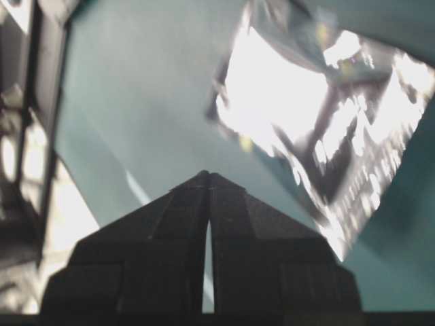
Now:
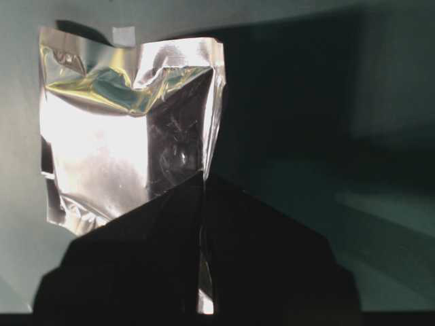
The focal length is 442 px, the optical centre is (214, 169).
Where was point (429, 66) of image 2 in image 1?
out of view
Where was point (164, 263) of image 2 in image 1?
on the gripper
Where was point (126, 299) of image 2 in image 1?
on the gripper
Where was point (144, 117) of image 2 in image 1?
[329, 84]
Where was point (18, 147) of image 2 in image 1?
[184, 60]
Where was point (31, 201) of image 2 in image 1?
[177, 103]
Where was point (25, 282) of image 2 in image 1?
[137, 159]
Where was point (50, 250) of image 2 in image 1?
[179, 143]
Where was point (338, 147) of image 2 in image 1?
out of view
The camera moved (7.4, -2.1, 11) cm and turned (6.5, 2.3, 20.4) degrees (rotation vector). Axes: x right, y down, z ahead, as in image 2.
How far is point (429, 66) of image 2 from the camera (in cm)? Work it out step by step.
In image 1: out of view, so can't triangulate
Depth by eye ~ 11.1 cm
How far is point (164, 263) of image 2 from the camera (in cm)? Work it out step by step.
In image 1: it moves with the camera, so can't triangulate
Depth by eye ~ 8.3 cm
